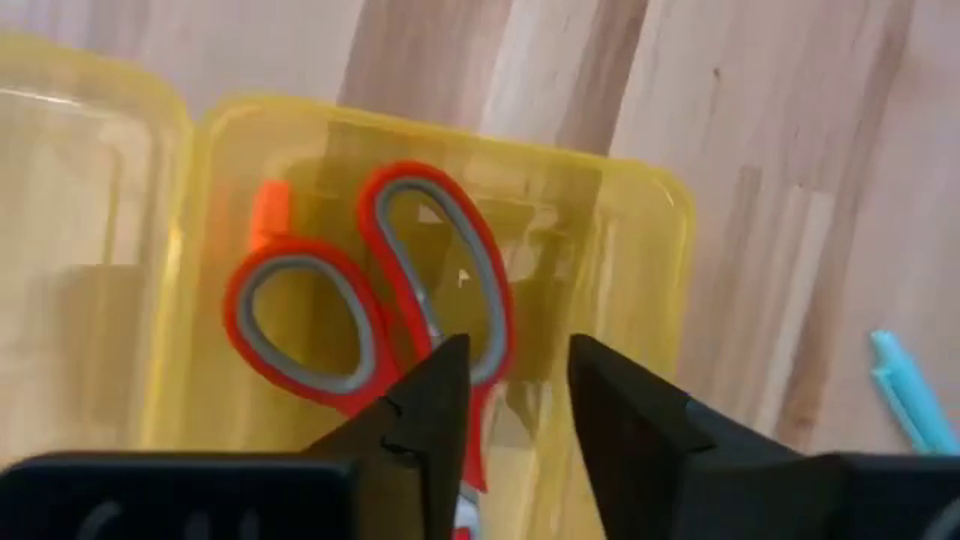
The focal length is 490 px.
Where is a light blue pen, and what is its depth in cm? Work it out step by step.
Location: (911, 399)
Edges: (892, 407), (928, 386)
Apparent span = sqrt((928 - 892)^2 + (407 - 386)^2) = 42 px
Physical span ≈ 1.5 cm
Depth = focal length * physical span / apparent span = 490 * 1.5 / 42 = 17.5 cm
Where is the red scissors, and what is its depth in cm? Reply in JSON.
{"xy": [288, 252], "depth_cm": 13.4}
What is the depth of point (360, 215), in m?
0.137
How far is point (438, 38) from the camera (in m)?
0.156
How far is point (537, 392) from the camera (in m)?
0.165
